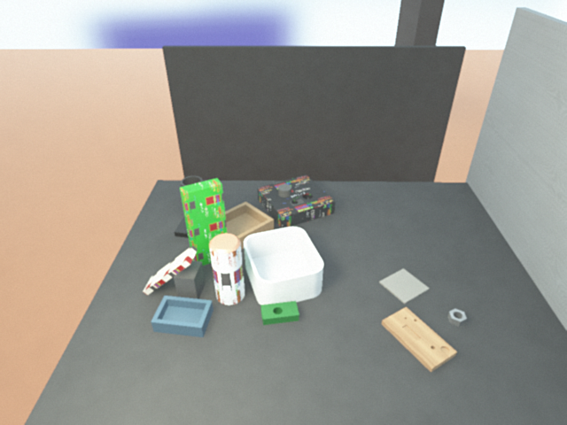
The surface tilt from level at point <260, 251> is 89 deg.
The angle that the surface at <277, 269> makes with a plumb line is 90 deg.
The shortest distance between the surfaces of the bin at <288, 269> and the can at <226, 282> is 1.9 cm.
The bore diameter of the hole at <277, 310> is 1.7 cm.
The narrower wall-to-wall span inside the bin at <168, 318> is 4.6 cm.
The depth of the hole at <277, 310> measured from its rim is 1.4 cm.
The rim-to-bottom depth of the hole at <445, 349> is 0.5 cm.
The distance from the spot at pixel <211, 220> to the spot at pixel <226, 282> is 13.9 cm.
